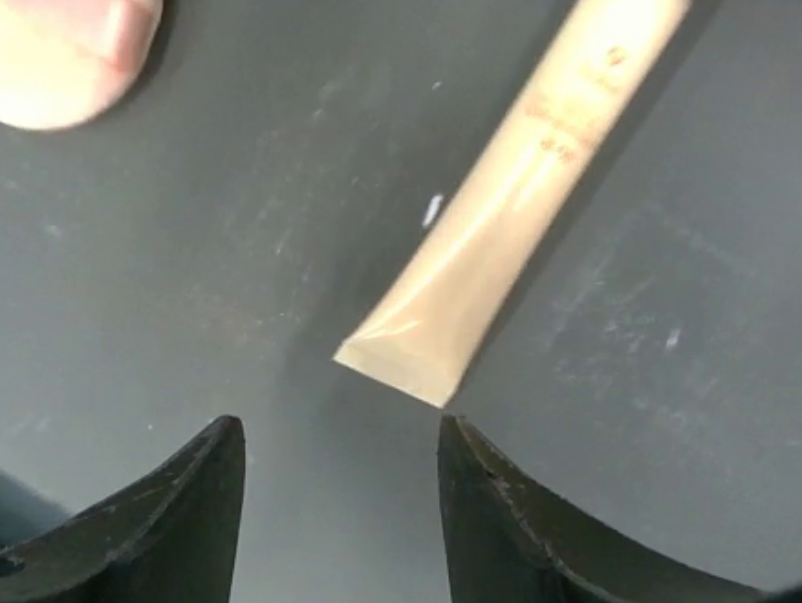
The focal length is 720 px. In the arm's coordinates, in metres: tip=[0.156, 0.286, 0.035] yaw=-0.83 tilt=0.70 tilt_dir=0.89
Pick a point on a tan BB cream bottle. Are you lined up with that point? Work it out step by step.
Tan BB cream bottle: at (418, 341)
Going straight down, the gripper lands at: (355, 396)
Error right in the image ≈ 0.015 m
Error up in the image ≈ 0.016 m
Image right, in the arm's axes = (cos(yaw), sin(yaw)) = (cos(-0.83), sin(-0.83)) = (0.675, -0.738)
Image up, in the arm's axes = (-sin(yaw), cos(yaw)) = (0.738, 0.675)
Move = error right × image right + error up × image up = 0.015 × (0.675, -0.738) + 0.016 × (0.738, 0.675) = (0.022, 0.000) m
New position = tip + move = (0.156, 0.286) + (0.022, 0.000) = (0.178, 0.286) m
Length of the move = √(0.022² + 0.000²) = 0.022 m
Lined up (within 0.02 m)? 0.022 ≥ 0.02, so no
